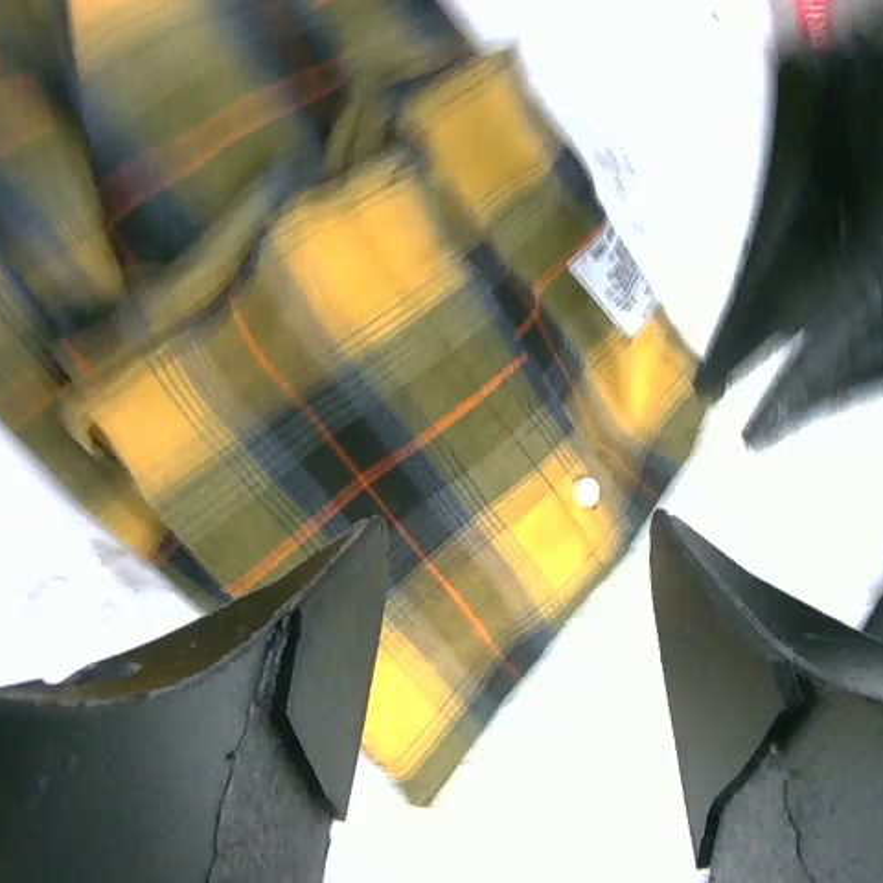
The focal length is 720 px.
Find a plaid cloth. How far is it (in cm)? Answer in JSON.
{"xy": [249, 243], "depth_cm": 25.4}
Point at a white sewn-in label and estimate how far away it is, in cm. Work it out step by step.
Location: (606, 267)
Opposite edges: (589, 247), (648, 315)
Apparent size = sqrt((648 - 589)**2 + (315 - 247)**2) = 90 px
True size ~ 4.5 cm
Depth = focal length * true size / apparent size = 720 * 4.5 / 90 = 36.0 cm
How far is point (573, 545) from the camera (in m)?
0.31
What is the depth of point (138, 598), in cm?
24.9
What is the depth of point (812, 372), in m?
0.23
